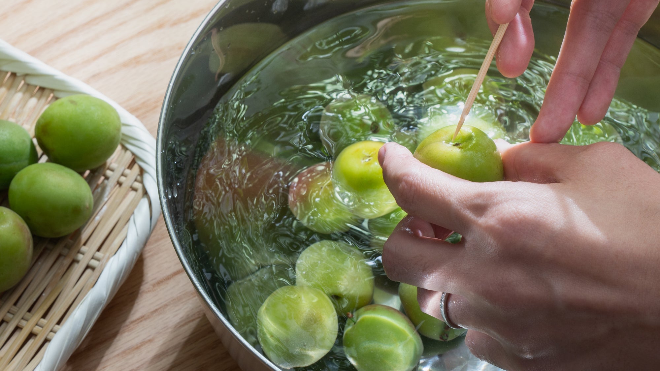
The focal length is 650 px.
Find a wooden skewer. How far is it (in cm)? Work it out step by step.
Position in the image: (481, 76)
Endpoints: (452, 139), (505, 23)
Size in the image = √((505 − 452)² + (139 − 23)²) = 128 px
Physical size ≈ 5.3 cm
Depth = focal length × physical size ÷ size in the image = 650 × 5.3 ÷ 128 = 26.9 cm
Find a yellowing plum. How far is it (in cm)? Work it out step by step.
Position in the image: (462, 154)
Endpoints: (419, 143), (503, 166)
Size in the image = √((503 − 419)² + (166 − 143)²) = 87 px
Physical size ≈ 3.8 cm
Depth = focal length × physical size ÷ size in the image = 650 × 3.8 ÷ 87 = 28.4 cm
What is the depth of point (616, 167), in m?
0.238
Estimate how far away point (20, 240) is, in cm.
30.8
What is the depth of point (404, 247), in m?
0.255
